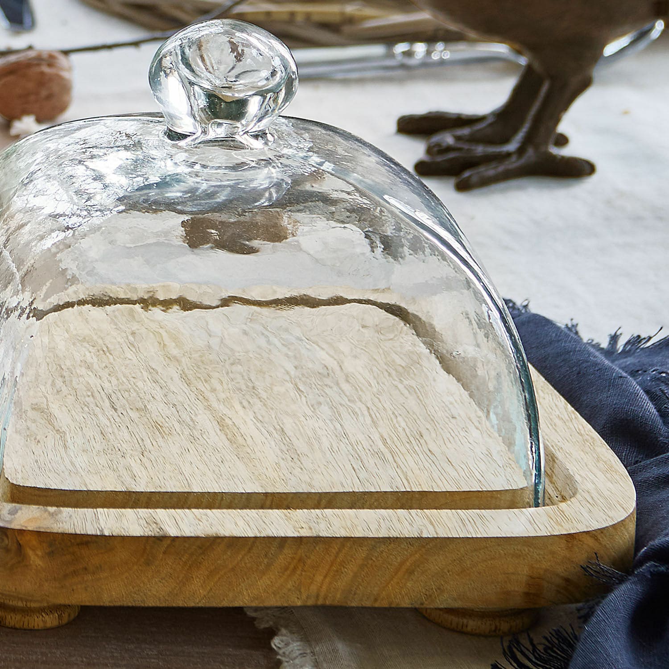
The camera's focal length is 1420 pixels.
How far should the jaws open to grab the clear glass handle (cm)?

4.9 cm.

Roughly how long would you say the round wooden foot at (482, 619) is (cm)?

3.9 cm.

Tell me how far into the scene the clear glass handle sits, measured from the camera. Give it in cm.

47.5 cm.

